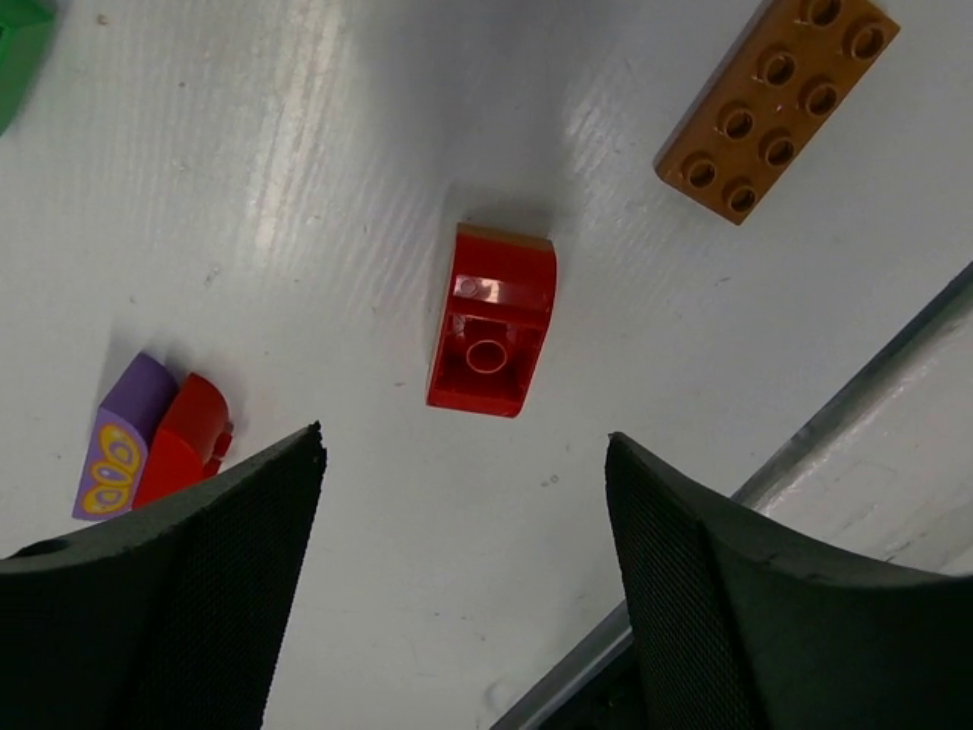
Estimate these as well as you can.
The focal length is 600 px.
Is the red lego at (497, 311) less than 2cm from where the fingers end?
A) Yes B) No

B

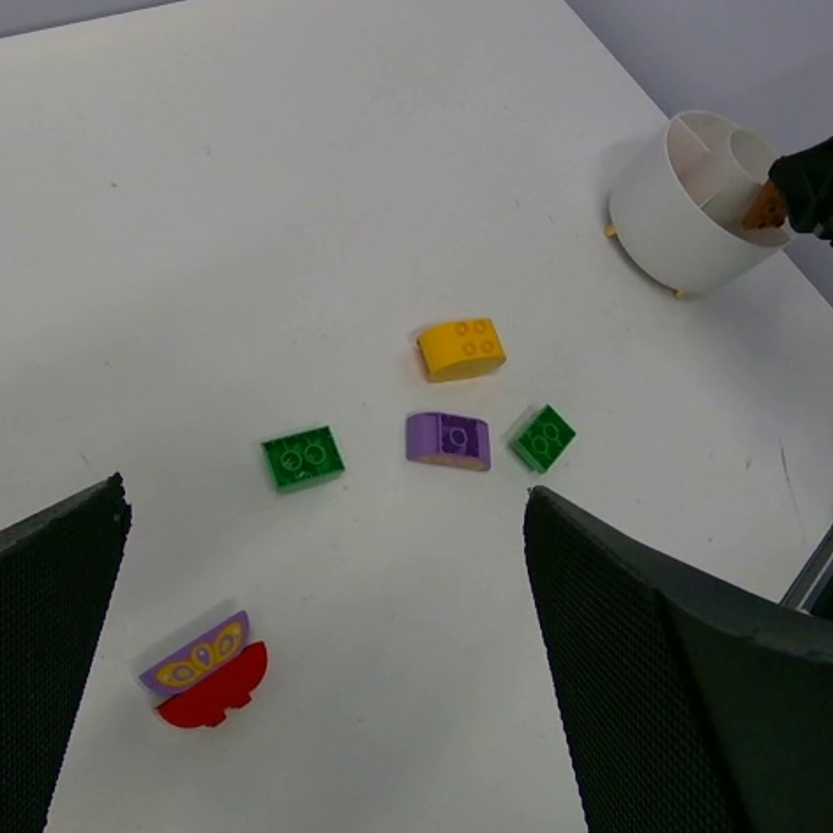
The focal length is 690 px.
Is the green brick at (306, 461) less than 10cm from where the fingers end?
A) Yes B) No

B

